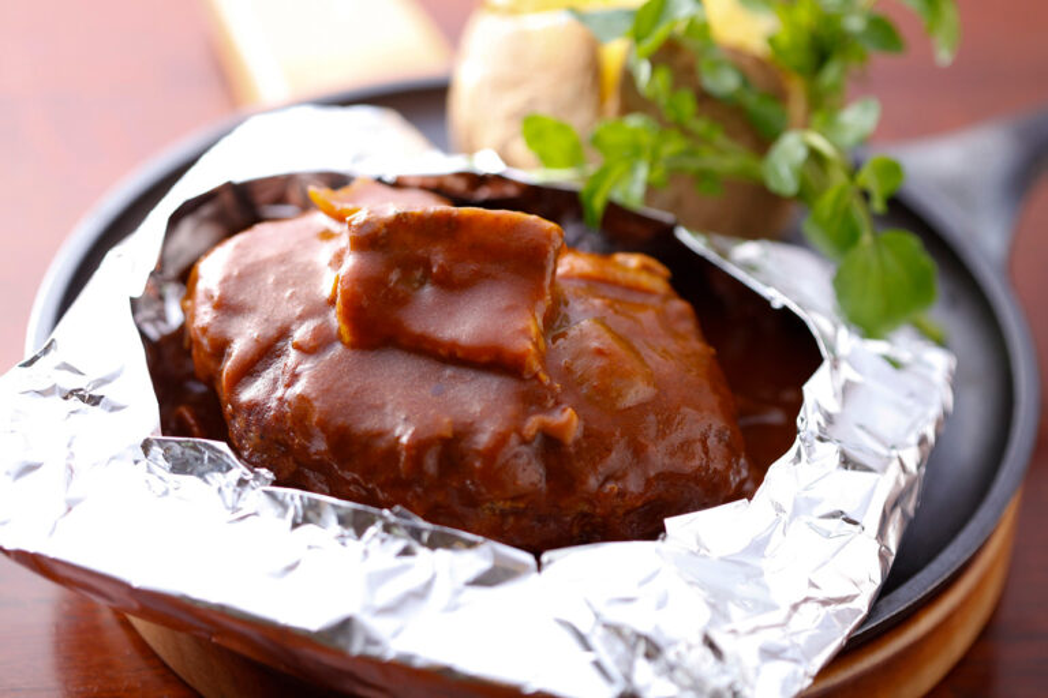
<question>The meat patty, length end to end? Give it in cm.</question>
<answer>Along its longest axis, the meat patty measures 10.8 cm.</answer>
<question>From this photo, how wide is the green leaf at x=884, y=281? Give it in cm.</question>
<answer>Edge to edge, the green leaf at x=884, y=281 spans 2.3 cm.</answer>
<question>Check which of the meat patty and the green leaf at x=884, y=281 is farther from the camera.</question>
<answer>Between the meat patty and the green leaf at x=884, y=281, the greater distance from the camera belongs to the green leaf.</answer>
